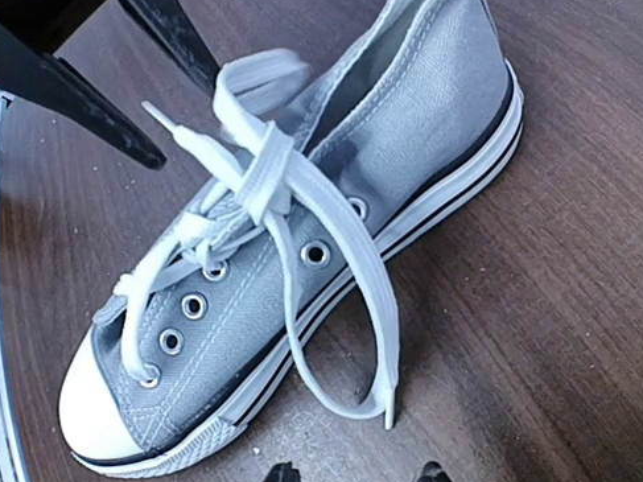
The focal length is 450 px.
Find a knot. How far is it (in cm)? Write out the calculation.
Position in the image: (260, 193)
Edges: (253, 219), (292, 138)
Size in pixels = sqrt((292 - 253)**2 + (219 - 138)**2) = 90 px
Real size ~ 2.4 cm
Depth = focal length * real size / size in pixels = 450 * 2.4 / 90 = 12.0 cm
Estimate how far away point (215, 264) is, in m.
0.144
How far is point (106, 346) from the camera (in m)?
0.163
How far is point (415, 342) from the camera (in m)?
0.157
